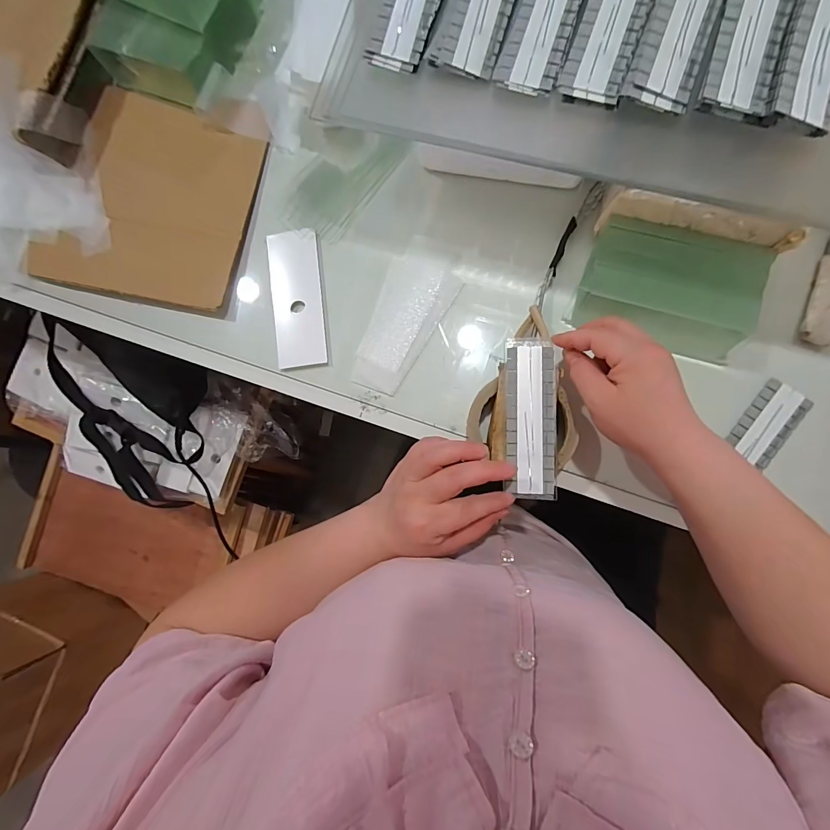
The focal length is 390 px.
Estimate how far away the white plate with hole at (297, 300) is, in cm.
41.1
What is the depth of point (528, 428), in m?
0.333
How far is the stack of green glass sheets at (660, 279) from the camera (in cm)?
35.2
